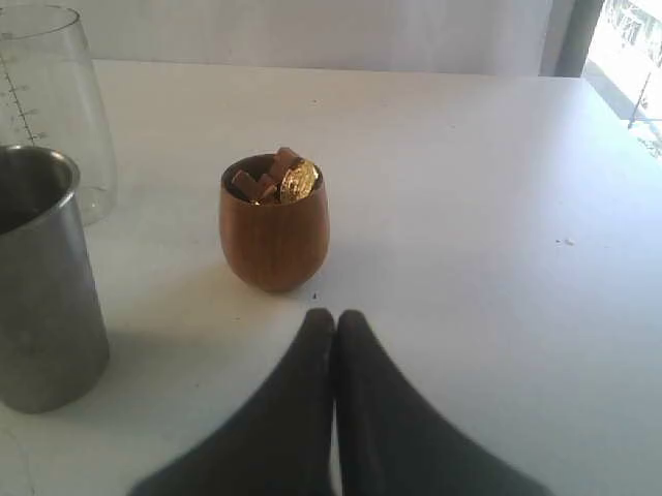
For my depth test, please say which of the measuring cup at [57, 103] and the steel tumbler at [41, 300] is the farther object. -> measuring cup
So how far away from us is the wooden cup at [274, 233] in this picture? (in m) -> 0.308
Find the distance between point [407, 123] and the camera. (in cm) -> 58.4
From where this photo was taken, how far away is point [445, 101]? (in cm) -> 63.6
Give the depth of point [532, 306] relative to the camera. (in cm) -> 34.3
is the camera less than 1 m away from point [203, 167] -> yep
